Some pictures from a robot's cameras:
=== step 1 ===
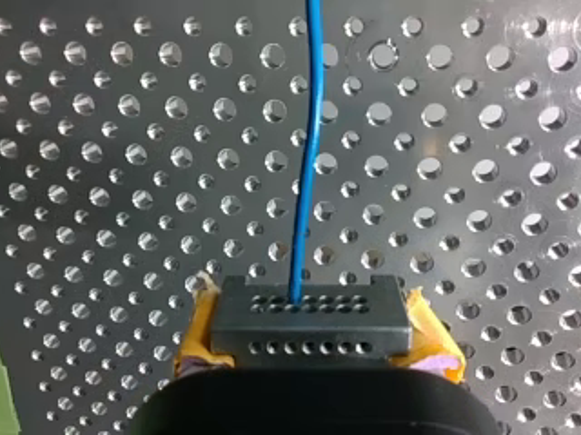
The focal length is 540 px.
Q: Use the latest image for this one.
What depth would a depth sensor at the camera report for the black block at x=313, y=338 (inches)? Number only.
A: 4.2
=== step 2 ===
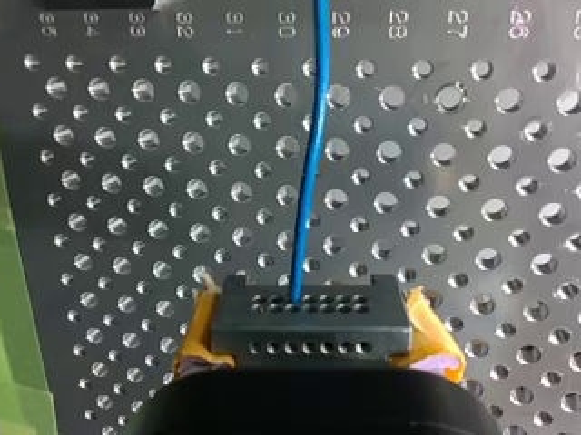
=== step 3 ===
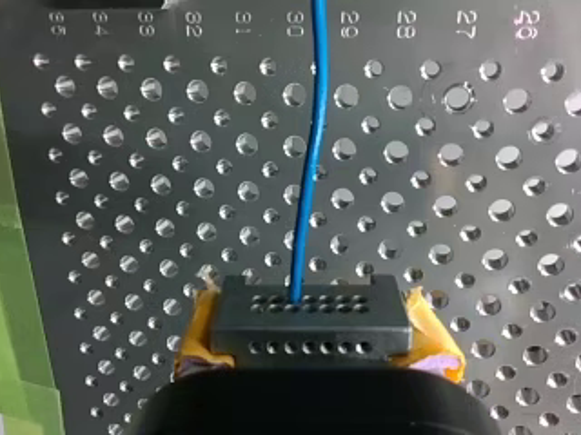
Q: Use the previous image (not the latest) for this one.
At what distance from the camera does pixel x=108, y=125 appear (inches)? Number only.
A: 9.2
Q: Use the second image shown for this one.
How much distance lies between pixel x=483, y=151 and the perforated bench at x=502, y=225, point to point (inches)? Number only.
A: 1.2
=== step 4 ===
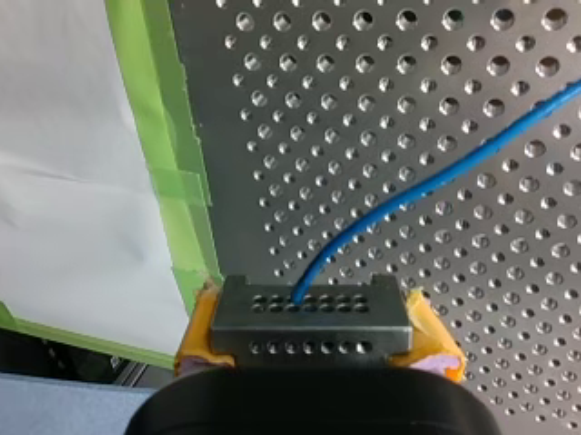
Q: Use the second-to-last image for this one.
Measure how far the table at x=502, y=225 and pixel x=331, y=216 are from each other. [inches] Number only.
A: 2.6
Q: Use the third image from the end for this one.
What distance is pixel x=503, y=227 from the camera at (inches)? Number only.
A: 8.1
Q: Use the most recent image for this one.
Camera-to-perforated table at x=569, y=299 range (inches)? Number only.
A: 12.0
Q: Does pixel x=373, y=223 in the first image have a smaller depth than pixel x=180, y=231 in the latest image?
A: yes
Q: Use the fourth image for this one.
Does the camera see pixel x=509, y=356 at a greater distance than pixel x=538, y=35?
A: yes
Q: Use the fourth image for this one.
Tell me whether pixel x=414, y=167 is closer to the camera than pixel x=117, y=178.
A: yes
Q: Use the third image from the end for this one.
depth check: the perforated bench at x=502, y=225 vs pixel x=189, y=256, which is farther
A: pixel x=189, y=256
